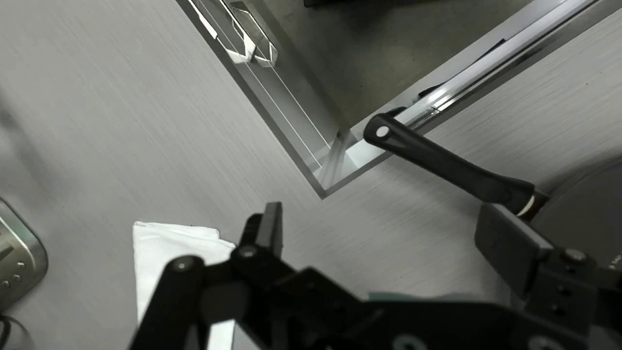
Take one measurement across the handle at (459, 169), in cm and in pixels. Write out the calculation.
Actual size ~ 18.4 cm
Endpoints: (367, 124), (531, 204)
Apparent size = sqrt((531 - 367)**2 + (204 - 124)**2) = 182 px
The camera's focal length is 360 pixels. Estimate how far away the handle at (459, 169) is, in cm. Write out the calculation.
Depth = focal length * actual size / apparent size = 360 * 18.4 / 182 = 36.4 cm
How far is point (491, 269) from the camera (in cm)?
43.5
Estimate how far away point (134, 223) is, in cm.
50.5
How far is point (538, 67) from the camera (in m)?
0.372
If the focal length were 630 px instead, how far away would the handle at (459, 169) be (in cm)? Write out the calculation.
Depth = focal length * actual size / apparent size = 630 * 18.4 / 182 = 63.7 cm
